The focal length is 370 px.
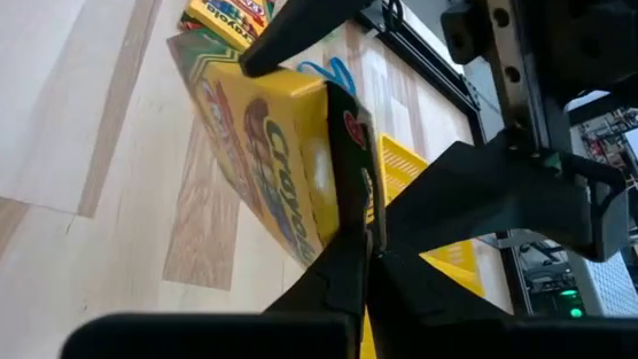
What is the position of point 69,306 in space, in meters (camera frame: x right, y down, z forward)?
(-0.122, 0.062, 0.184)

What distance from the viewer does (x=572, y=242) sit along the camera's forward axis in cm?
13.3

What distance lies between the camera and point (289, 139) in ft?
0.31

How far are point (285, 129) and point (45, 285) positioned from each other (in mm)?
162

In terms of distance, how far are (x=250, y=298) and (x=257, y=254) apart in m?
0.03

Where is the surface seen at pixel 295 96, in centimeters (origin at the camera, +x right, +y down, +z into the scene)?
(-0.5, -1.9, 8.7)

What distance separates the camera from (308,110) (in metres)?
0.09

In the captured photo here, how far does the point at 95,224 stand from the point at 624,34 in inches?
9.47

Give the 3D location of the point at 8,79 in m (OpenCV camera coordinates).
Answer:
(-0.166, -0.053, 0.200)

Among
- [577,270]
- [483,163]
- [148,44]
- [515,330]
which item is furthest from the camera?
[577,270]

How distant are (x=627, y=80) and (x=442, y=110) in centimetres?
56.1

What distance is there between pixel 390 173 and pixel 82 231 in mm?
286

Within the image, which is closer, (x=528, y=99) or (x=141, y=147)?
(x=528, y=99)

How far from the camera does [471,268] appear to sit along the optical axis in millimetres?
383

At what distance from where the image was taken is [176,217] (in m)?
0.24

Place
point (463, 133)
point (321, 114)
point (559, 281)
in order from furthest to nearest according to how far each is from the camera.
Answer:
point (559, 281), point (463, 133), point (321, 114)

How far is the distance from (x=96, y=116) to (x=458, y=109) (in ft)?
2.10

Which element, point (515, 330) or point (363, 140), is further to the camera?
point (363, 140)

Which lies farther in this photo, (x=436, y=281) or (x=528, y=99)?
(x=528, y=99)

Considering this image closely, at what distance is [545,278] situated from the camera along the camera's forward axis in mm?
2944

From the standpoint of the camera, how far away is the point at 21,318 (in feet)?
0.56

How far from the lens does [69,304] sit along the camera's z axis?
18.4 cm

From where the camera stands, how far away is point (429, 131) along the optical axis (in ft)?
1.88
